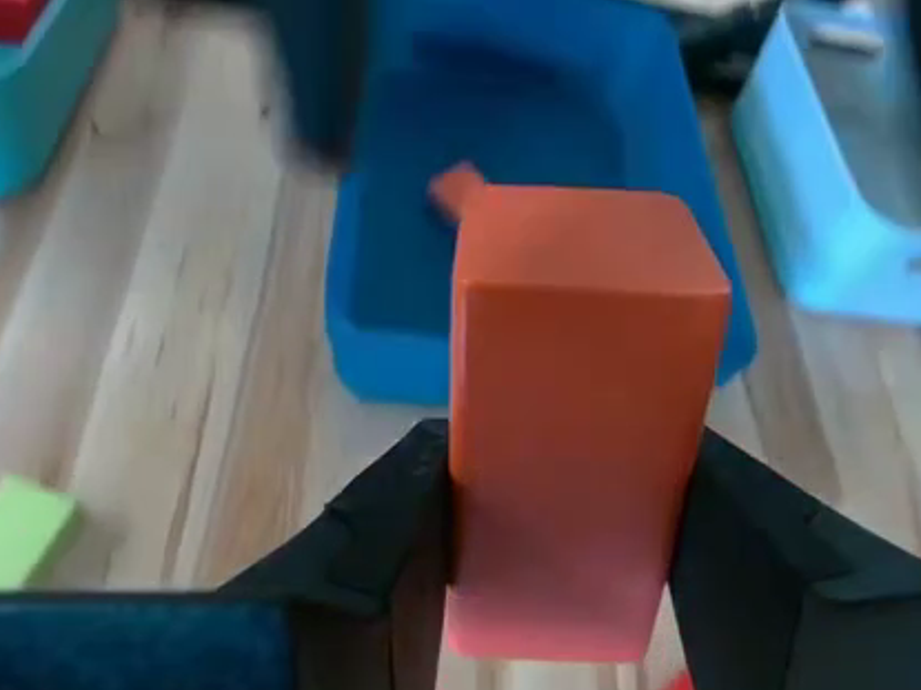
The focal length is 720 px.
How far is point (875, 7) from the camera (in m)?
0.47
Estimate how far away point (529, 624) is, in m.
0.10
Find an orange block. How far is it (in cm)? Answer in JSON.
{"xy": [589, 278], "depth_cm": 7.8}
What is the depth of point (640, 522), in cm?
9.0
